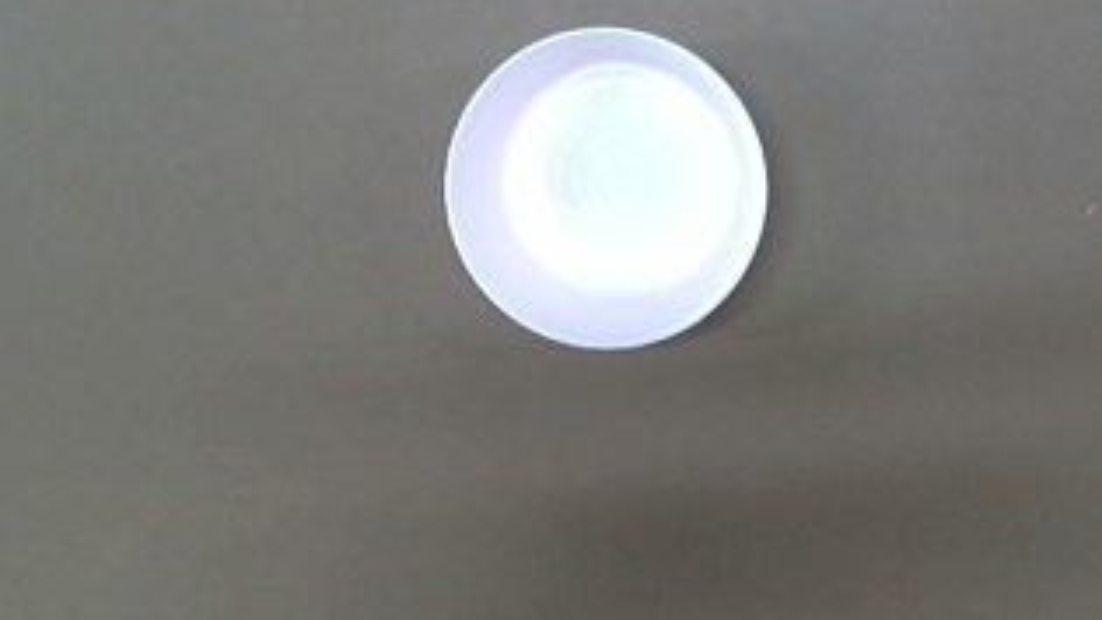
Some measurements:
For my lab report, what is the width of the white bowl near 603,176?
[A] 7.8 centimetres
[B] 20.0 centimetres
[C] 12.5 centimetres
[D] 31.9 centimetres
[C] 12.5 centimetres
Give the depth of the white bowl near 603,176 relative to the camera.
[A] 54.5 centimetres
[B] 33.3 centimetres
[A] 54.5 centimetres
